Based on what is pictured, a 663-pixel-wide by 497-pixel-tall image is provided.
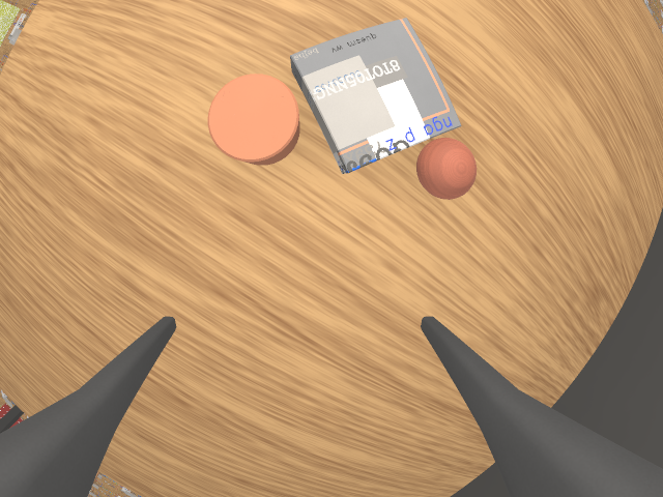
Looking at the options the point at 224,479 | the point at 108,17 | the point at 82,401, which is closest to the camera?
the point at 82,401

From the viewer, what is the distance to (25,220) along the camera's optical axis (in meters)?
0.168

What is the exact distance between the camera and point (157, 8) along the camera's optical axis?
144 mm

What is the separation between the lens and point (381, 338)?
0.730 ft

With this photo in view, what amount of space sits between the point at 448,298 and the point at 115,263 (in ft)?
0.871

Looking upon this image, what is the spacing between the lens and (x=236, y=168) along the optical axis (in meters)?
0.183

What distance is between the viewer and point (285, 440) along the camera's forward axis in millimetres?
243

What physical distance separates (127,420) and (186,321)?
17.1 cm

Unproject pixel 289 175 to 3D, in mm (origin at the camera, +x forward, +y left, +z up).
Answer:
(187, 27, 48)

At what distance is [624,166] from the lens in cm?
21.1

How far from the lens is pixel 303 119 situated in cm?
17.9

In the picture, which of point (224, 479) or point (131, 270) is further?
point (224, 479)

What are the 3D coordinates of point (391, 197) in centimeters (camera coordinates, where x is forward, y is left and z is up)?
(19.7, -4.1, 3.5)

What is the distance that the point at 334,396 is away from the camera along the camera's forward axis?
0.764ft

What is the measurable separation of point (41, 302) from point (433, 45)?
41.8 centimetres

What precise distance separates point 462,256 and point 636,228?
0.962 ft

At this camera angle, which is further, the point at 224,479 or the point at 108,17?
the point at 224,479
